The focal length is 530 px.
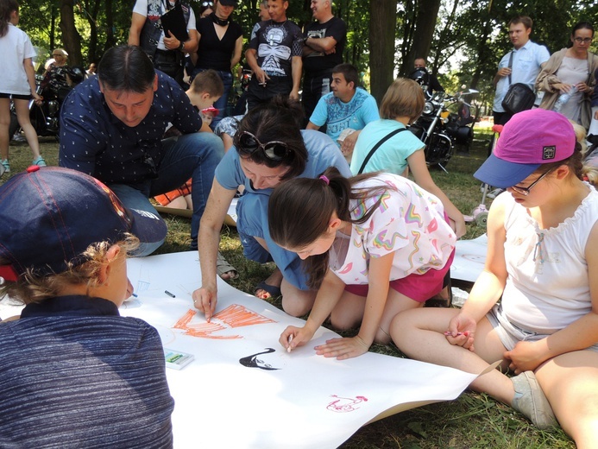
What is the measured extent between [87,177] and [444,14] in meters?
20.5

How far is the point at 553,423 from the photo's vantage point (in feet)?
4.82

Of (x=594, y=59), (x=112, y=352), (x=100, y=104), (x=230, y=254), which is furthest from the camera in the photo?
(x=594, y=59)

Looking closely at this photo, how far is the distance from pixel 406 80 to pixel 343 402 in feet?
6.51

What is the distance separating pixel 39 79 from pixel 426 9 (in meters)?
6.69

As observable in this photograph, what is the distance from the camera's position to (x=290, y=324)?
1983mm

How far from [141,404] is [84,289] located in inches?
8.7

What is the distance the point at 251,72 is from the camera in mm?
5043

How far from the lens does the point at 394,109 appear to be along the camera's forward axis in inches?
112

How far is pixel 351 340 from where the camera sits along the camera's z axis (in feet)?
5.74

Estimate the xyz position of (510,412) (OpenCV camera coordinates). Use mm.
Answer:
(626, 556, 1555)

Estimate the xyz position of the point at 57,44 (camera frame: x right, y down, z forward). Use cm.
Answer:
(-950, -708, 2066)

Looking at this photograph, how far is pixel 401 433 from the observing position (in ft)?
4.83

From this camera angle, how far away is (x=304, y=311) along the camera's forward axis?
2111 millimetres

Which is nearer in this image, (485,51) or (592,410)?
(592,410)

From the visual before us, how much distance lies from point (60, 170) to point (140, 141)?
5.76 feet

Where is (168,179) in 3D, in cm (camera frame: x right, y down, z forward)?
(-72, -25, 292)

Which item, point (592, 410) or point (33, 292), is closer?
point (33, 292)

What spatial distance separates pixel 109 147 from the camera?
248 cm

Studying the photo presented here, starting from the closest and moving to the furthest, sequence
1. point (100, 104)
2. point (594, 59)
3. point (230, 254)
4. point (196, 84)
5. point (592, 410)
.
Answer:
point (592, 410), point (100, 104), point (230, 254), point (196, 84), point (594, 59)

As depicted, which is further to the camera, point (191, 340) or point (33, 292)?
point (191, 340)

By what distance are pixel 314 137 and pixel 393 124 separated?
35.7 inches

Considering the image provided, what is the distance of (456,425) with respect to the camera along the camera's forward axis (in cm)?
151
